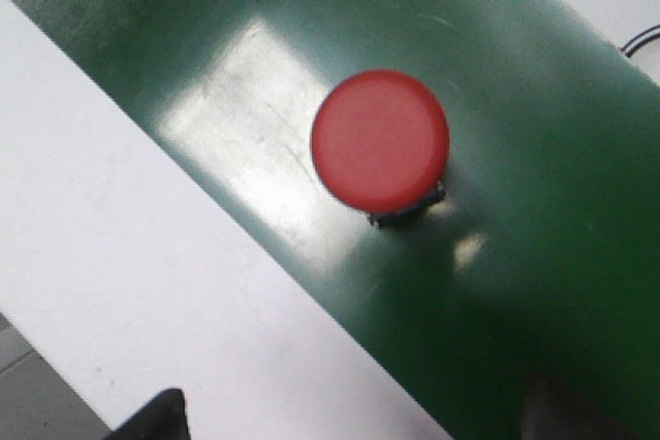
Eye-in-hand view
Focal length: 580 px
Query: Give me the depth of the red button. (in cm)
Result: About 13.7 cm.
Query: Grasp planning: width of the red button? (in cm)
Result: About 3.3 cm.
